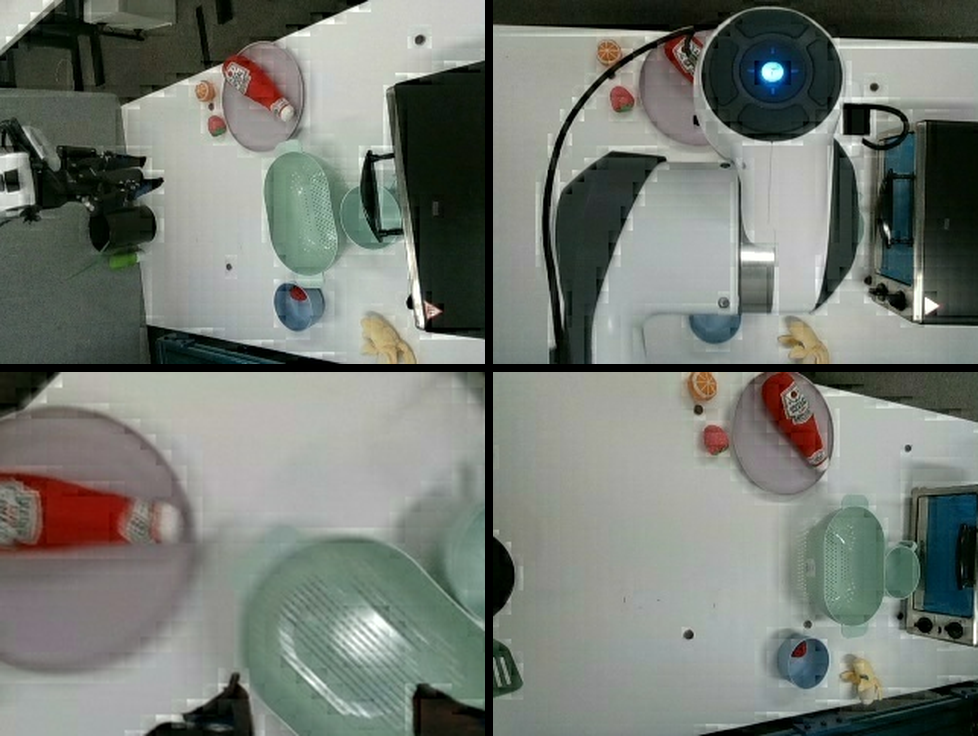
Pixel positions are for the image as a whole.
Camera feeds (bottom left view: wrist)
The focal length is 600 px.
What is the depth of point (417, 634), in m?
0.53
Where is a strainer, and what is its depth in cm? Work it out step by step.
Position in the image: (372, 665)
Opposite edges: (298, 733), (440, 589)
Apparent size = √((440 − 298)² + (733 − 589)²) = 202 px
True size ≈ 17.8 cm
Distance = focal length × true size ÷ apparent size = 600 × 17.8 ÷ 202 = 52.9 cm
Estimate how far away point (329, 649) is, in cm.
53.3
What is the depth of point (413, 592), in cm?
53.0
